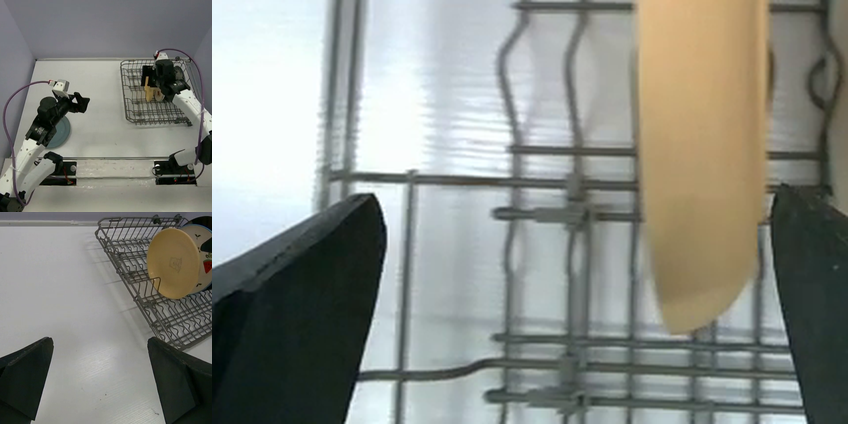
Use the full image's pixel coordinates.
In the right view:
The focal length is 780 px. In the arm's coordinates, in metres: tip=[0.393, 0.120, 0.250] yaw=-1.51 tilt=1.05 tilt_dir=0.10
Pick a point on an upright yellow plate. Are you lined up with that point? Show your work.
Upright yellow plate: at (703, 40)
Where the gripper would land, going straight down: (633, 224)
Error right in the image ~ 0.027 m
Error up in the image ~ 0.041 m
Image right, in the arm's axes = (cos(yaw), sin(yaw)) = (cos(-1.51), sin(-1.51)) = (0.061, -0.998)
Image up, in the arm's axes = (-sin(yaw), cos(yaw)) = (0.998, 0.061)
Move = error right * image right + error up * image up = 0.027 * (0.061, -0.998) + 0.041 * (0.998, 0.061) = (0.043, -0.024) m
Target = tip + move = (0.393, 0.120) + (0.043, -0.024) = (0.436, 0.096) m
Length of the move = sqrt(0.043**2 + (-0.024)**2) = 0.049 m
Lined up (within 0.02 m)? 0.049 >= 0.02, so no
